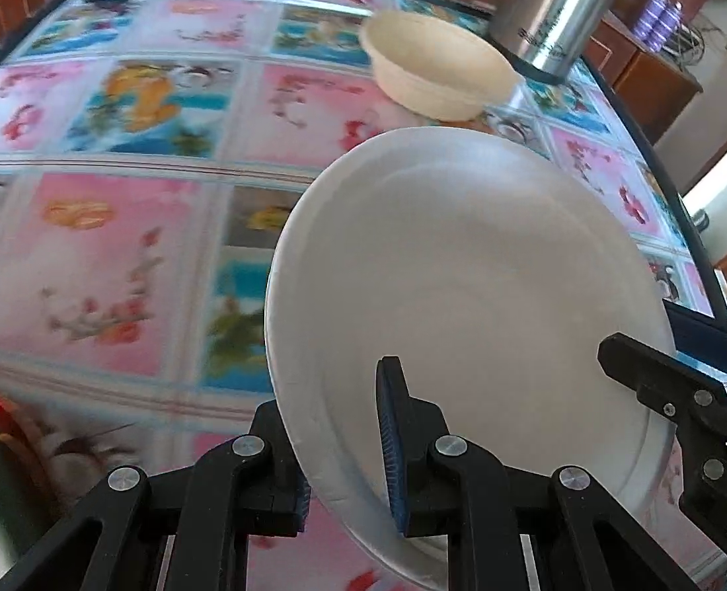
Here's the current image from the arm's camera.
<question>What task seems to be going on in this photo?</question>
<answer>Picking up or placing a plate</answer>
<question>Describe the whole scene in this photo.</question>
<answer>A black gripper is at a white, round plate, which is tilted up above a table covered with a colourful patterned cloth in pink and blue squares. A cream bowl and a shiny metal container stand on the table behind it. Brown wooden furniture is partly visible in the background at the upper right.</answer>
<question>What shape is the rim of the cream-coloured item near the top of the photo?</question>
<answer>Round</answer>
<question>Between the point at [180, 102] and the point at [692, 197], how much farther out is the latter?</question>
<answer>75.4 cm</answer>
